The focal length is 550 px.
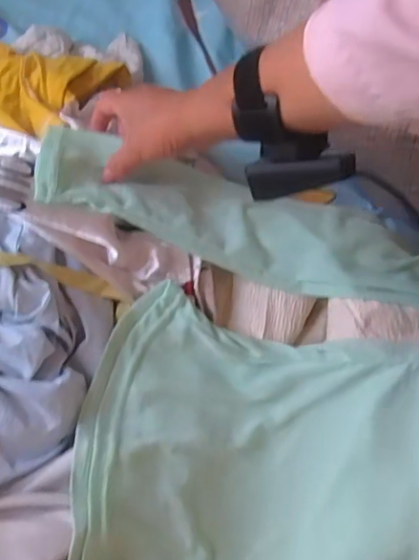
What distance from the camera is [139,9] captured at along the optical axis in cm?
71.1

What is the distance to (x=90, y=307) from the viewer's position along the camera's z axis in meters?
0.459

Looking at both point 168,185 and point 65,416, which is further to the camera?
point 168,185

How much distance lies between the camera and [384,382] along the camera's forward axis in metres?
0.468

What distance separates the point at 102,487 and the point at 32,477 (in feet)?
0.187

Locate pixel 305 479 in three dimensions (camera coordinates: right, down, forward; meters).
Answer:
(0.074, 0.160, 0.469)

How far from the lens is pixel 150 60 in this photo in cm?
69.3

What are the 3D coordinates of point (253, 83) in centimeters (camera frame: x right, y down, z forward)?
(2.6, -12.5, 35.4)

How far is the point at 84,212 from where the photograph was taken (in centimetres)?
45.7

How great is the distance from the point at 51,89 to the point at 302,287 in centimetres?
30.4

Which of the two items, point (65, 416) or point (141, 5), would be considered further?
point (141, 5)

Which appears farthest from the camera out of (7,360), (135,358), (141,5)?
(141,5)

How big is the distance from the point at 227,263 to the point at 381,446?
0.623 ft

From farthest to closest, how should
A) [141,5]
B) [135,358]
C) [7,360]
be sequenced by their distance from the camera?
[141,5] → [135,358] → [7,360]

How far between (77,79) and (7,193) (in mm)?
181

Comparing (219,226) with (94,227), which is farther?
(219,226)

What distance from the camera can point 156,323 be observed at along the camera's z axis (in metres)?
0.472

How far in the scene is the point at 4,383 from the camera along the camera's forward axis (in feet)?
1.337

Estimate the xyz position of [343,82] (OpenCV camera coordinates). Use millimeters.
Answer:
(70, -107, 307)

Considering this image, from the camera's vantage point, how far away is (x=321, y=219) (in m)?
0.521

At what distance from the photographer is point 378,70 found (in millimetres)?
290

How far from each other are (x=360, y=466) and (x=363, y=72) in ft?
1.008

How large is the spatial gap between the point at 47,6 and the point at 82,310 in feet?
1.547
